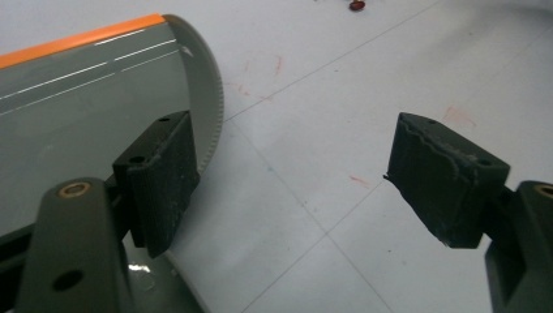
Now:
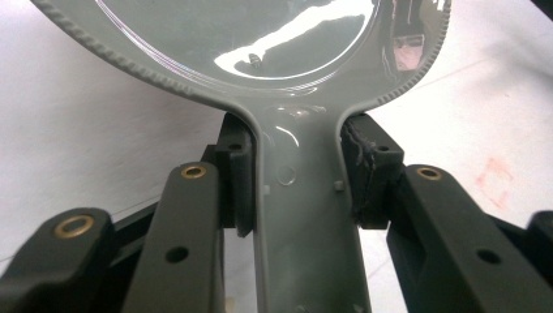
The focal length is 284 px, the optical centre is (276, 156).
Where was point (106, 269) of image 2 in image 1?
on the gripper
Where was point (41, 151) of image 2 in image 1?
out of view
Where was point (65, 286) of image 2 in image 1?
on the gripper
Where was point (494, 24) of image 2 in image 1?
out of view
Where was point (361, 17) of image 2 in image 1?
out of view
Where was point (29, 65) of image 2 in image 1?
out of view
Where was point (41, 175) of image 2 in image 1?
out of view
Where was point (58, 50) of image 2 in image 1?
out of view
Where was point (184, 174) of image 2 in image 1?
on the gripper
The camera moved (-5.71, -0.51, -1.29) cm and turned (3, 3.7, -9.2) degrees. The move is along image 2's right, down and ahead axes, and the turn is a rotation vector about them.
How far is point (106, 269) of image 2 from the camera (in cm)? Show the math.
Same point in image 1: it moves with the camera, so can't triangulate
Depth ≈ 5.8 cm
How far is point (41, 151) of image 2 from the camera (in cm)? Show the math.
Same point in image 1: out of view, so can't triangulate
Depth ≈ 13.3 cm
